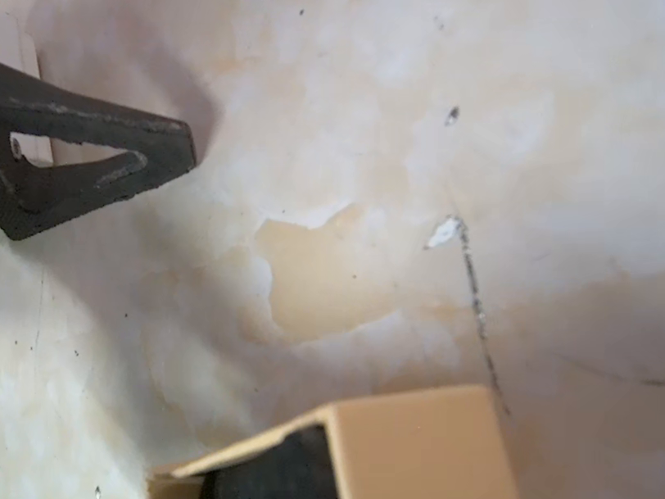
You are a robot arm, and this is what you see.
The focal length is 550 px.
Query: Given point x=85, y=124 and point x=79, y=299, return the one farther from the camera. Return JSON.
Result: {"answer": "point x=79, y=299"}
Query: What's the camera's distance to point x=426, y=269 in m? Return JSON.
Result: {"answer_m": 0.119}
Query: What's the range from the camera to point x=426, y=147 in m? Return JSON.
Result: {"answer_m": 0.122}
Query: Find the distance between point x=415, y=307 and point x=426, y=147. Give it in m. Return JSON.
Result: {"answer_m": 0.030}
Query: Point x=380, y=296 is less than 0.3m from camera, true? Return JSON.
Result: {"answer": true}
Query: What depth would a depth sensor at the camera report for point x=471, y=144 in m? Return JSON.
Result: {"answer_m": 0.117}
